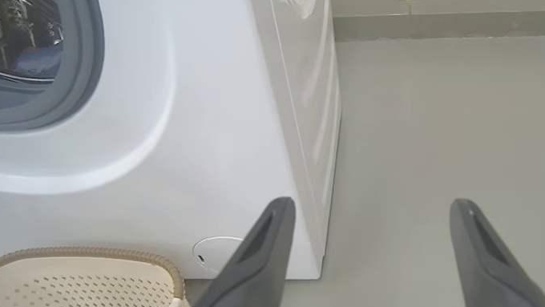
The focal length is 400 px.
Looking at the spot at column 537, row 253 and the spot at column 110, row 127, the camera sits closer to the spot at column 110, row 127.
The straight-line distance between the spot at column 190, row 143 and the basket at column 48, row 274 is 0.322 m.
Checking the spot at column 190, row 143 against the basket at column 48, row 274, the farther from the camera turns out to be the basket at column 48, row 274.
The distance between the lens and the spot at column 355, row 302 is 0.547 m.
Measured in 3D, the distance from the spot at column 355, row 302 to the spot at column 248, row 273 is 0.518 m.
